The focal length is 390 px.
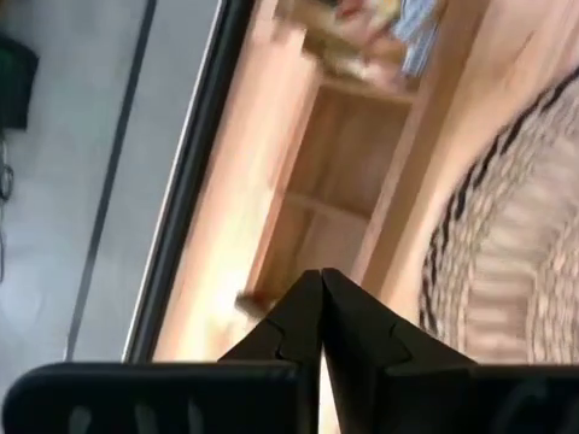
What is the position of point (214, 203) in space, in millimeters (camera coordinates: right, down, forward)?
(-69, -13, 360)

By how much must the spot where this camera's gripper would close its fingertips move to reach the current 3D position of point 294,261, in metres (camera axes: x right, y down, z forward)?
(-0.005, 0.012, 0.183)

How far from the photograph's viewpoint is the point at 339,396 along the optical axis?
0.273 ft

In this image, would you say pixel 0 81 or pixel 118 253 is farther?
pixel 0 81

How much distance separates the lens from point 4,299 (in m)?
2.393

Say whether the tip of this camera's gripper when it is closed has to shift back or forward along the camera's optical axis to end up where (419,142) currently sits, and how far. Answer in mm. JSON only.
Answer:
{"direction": "forward", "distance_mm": 118}

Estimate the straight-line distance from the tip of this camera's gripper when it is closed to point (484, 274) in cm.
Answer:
16.8

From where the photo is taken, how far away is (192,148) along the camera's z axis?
35.6 cm

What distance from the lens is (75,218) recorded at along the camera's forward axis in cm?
200.1

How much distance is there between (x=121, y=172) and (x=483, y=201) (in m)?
1.822

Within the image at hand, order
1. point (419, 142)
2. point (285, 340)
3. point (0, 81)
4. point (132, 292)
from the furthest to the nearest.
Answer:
1. point (0, 81)
2. point (132, 292)
3. point (419, 142)
4. point (285, 340)

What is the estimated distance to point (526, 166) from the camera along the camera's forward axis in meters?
0.226

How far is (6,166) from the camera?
2415 millimetres

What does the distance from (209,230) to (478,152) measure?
23.1 centimetres

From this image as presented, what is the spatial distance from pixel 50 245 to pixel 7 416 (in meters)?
2.467

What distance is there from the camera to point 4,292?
239.6 cm

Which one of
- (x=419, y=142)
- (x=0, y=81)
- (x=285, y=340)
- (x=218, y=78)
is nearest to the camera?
(x=285, y=340)

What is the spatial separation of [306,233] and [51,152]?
91.12 inches

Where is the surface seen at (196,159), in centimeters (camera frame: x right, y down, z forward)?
(-8.5, -5.2, 35.6)

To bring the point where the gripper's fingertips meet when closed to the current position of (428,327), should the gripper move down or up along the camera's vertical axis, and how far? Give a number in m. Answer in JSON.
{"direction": "down", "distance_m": 0.051}

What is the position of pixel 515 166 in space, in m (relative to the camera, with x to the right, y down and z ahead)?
(0.132, -0.029, 0.229)

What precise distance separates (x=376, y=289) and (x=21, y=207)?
8.682ft

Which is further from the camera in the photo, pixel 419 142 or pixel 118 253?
pixel 118 253

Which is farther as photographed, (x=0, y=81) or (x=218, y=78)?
(x=0, y=81)

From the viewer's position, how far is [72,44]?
2.069 meters

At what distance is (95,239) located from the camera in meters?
1.904

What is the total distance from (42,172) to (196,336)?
227.4 centimetres
